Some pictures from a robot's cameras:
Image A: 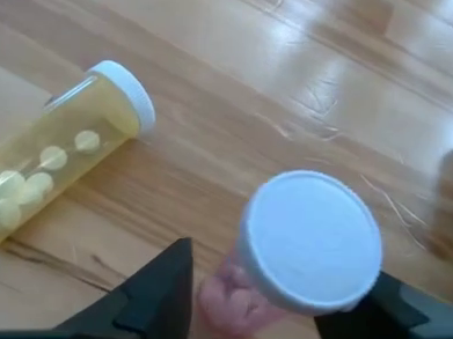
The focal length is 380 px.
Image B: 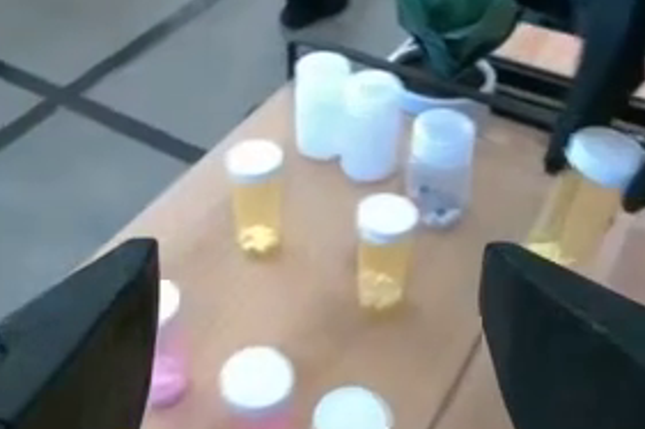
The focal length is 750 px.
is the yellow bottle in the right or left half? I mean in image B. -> right
